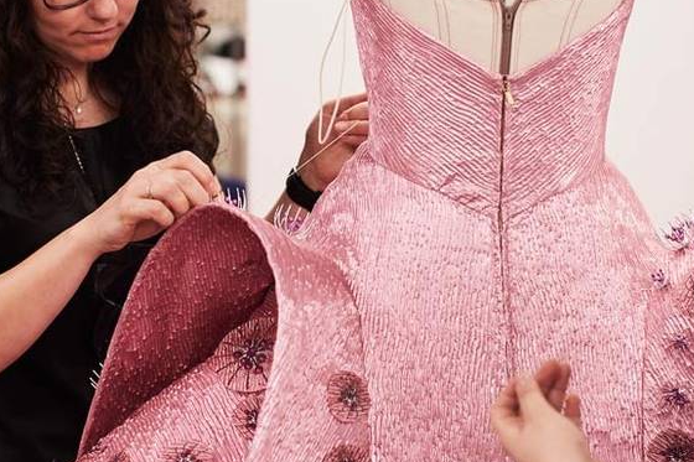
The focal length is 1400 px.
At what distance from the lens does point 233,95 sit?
12.3 ft

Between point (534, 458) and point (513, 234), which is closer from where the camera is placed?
point (534, 458)

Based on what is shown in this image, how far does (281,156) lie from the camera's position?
2627mm

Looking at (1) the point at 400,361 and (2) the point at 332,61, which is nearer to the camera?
(1) the point at 400,361

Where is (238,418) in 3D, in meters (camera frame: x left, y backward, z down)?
(0.10, -1.28, 0.17)

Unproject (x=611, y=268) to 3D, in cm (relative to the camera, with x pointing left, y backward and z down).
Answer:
(-26, -138, 4)

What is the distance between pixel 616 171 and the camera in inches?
59.4

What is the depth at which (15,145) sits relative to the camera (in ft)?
4.74

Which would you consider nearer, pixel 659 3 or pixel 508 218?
pixel 508 218

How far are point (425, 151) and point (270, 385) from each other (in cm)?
35

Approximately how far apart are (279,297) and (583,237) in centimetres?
35

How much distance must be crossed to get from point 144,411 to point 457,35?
49cm

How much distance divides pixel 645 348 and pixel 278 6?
4.59ft

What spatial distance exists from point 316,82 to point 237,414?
135 cm

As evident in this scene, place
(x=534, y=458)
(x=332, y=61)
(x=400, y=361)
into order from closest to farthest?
(x=534, y=458), (x=400, y=361), (x=332, y=61)

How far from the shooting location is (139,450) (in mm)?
1274

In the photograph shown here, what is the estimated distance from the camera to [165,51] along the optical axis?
1617 millimetres

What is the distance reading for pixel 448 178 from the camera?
4.60ft

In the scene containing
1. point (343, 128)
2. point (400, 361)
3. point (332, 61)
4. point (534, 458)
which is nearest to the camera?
point (534, 458)

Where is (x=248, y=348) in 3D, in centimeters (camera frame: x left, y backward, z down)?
(9, -132, 11)

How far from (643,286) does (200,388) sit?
0.44 meters

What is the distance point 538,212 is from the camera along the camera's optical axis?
54.9 inches

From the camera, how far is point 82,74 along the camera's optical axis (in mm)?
1583
